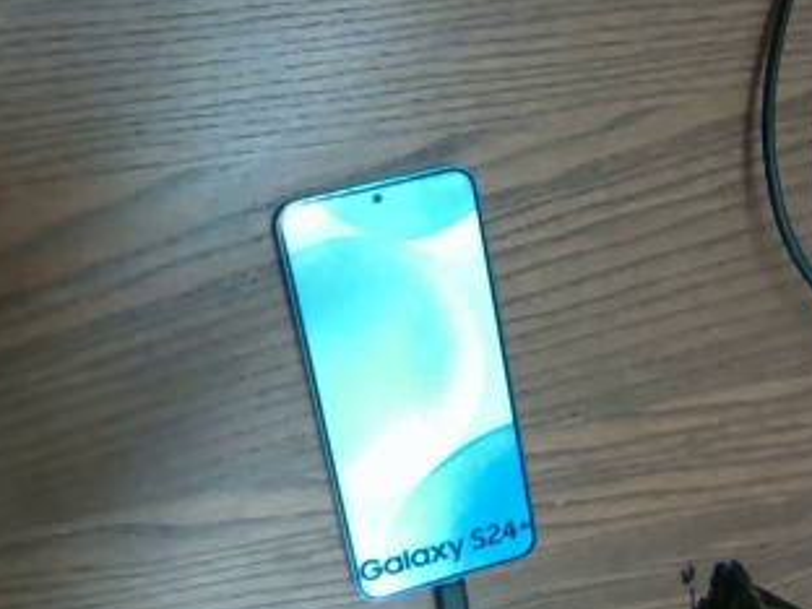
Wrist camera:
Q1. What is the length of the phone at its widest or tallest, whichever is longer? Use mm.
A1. 155 millimeters

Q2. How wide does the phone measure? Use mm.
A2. 74 millimeters

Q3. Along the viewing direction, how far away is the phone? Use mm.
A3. 305 millimeters

